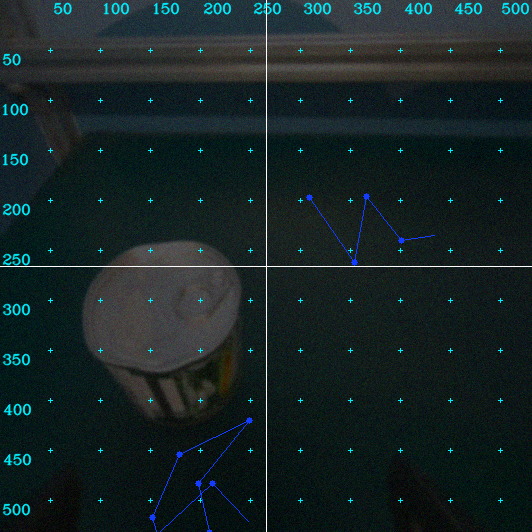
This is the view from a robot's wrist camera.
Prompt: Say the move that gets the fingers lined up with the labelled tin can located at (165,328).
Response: 1.1 inches to the left and 0.6 inches up

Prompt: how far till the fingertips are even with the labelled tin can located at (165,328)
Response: 2.2 inches

